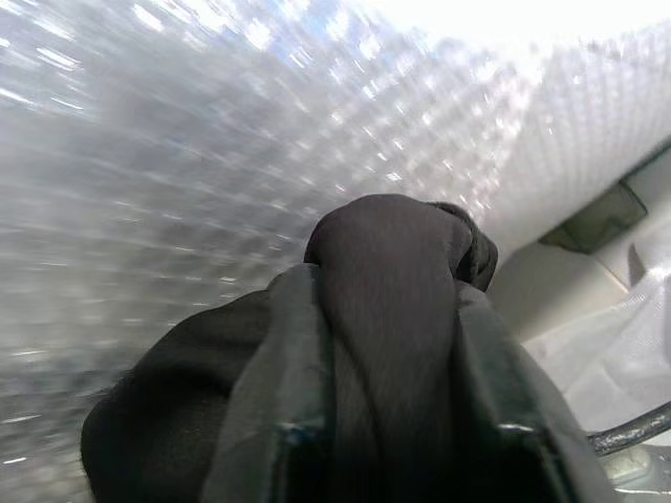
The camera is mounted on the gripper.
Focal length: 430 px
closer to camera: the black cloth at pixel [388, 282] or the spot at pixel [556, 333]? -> the black cloth at pixel [388, 282]
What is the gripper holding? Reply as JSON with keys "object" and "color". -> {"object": "cloth", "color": "black"}
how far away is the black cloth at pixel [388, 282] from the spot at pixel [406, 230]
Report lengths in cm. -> 1.5 cm
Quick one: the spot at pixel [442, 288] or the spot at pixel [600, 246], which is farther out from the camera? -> the spot at pixel [600, 246]
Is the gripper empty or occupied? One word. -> Occupied
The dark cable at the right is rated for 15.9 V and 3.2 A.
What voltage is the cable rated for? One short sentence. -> The cable is rated for 15.9 V.
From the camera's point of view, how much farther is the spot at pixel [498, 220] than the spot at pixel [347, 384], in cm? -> 18.7 cm
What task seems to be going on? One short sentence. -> The gripper is picking up or moving a piece of black cloth.
